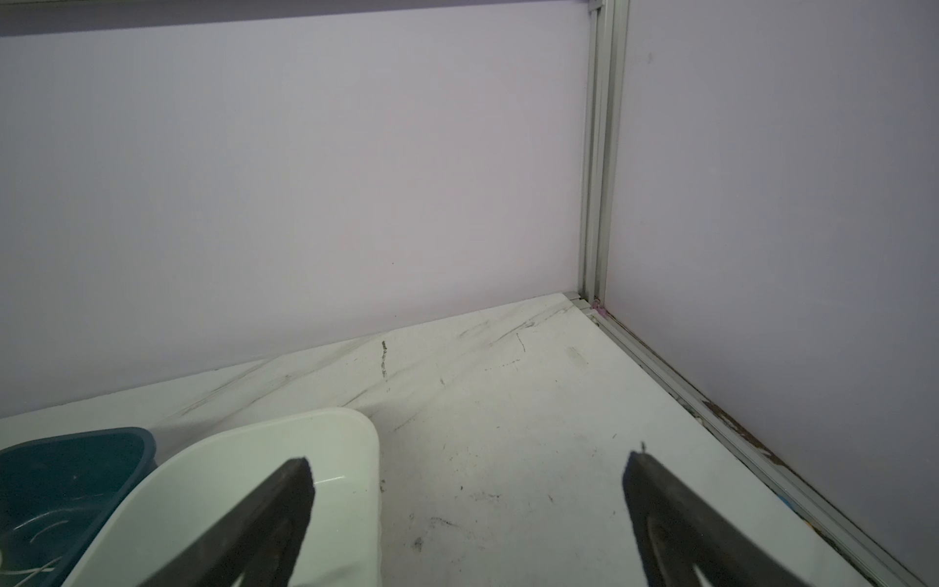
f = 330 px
Work out how far left or right the white plastic tray @ x=187, y=494 is from the claw. Left: 19.8 cm
Vertical misalignment, gripper frame, to the white plastic tray @ x=187, y=494: how much and which way? Down: 14.7 cm
Teleop check — nudging the hand 12 cm forward, would it still be short of the white plastic tray @ x=187, y=494? Return a boolean. False
